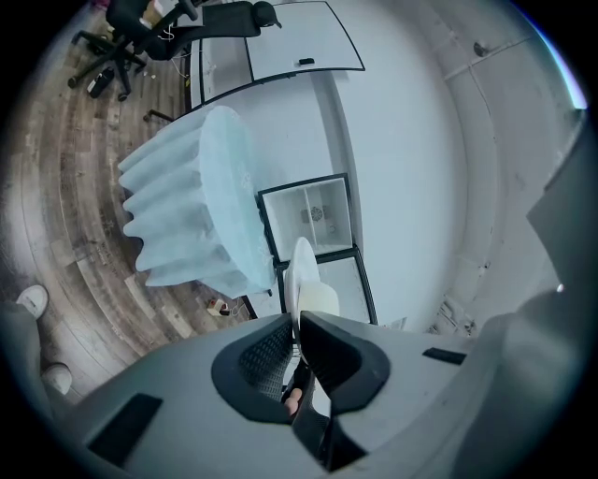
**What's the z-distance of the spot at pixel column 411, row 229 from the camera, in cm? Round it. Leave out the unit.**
118

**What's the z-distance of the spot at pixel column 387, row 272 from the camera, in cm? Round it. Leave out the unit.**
133

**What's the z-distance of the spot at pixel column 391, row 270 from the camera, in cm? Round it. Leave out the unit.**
133

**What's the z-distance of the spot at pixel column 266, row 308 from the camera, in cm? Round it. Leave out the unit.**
164

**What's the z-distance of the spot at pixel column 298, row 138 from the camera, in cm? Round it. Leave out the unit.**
103

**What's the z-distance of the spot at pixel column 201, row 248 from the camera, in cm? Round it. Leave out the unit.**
34

